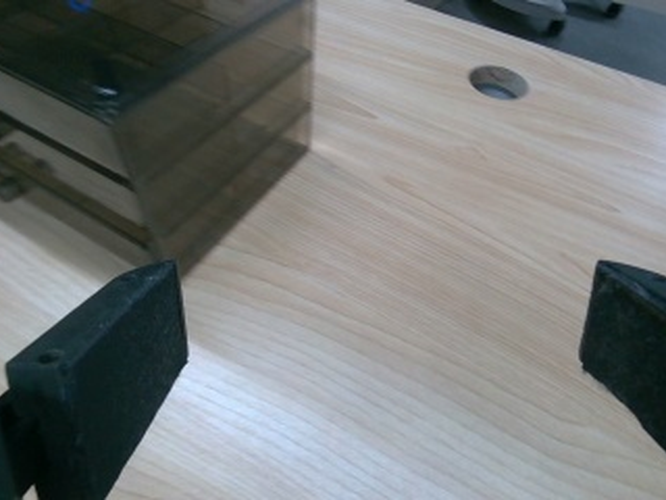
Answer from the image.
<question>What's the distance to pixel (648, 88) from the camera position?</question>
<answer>~37.8 cm</answer>
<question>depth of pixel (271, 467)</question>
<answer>~18.7 cm</answer>
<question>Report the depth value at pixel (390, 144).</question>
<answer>~31.5 cm</answer>
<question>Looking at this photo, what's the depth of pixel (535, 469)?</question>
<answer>~19.1 cm</answer>
